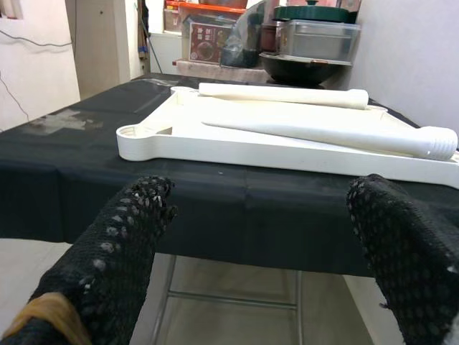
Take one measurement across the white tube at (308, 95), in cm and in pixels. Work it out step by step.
True span ≈ 37.9 cm
Edges: (199, 87), (368, 100)
Span in the image = √((368 - 199)² + (100 - 87)²) = 169 px
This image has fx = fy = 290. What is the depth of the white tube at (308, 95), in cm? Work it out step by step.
Depth = focal length · true span / span in the image = 290 · 37.9 / 169 = 65.0 cm
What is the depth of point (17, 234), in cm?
34.1
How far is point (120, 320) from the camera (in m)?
0.06
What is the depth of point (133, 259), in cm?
7.0
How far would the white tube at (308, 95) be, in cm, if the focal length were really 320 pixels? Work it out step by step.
Depth = focal length · true span / span in the image = 320 · 37.9 / 169 = 71.8 cm
